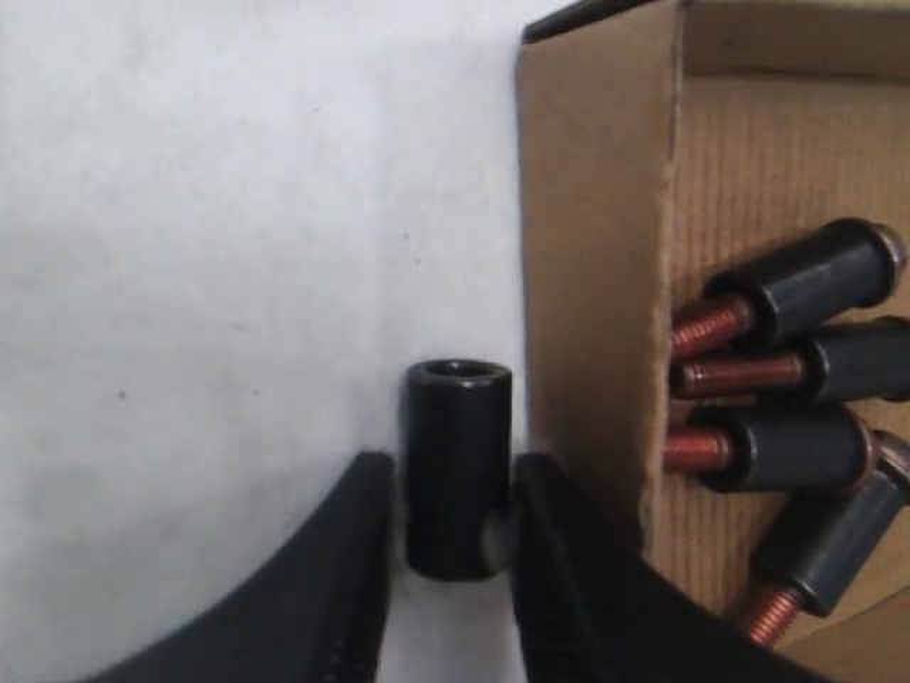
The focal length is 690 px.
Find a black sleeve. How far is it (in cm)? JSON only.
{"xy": [455, 443], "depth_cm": 10.5}
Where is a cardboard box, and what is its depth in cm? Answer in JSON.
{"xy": [590, 285], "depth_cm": 10.5}
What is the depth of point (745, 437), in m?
0.13
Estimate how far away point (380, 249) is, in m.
0.11
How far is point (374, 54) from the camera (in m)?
0.11
